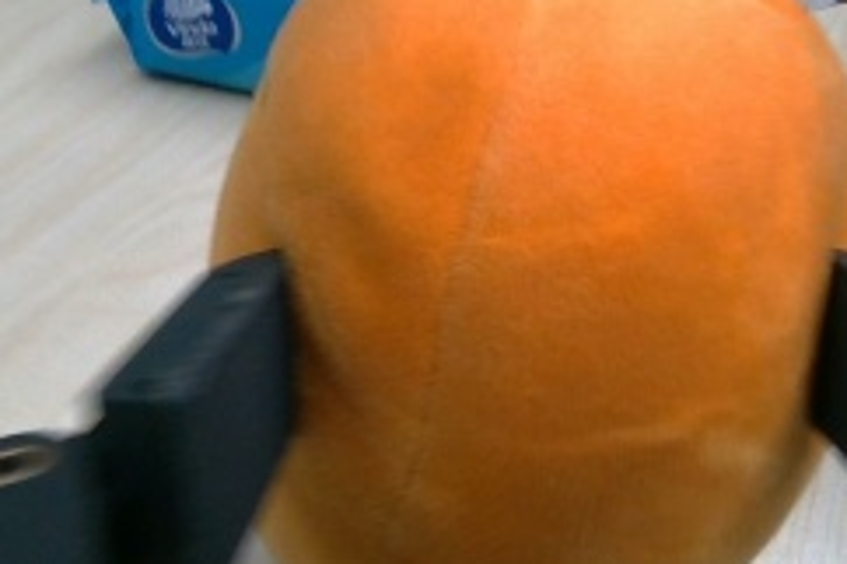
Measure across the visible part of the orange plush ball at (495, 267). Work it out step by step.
Physical size ≈ 7.4 cm
Edges: (226, 191), (808, 357)
Apparent size = sqrt((808 - 226)^2 + (357 - 191)^2) = 605 px
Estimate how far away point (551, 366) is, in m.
0.08
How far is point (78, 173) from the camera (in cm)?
25.0
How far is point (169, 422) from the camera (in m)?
0.06
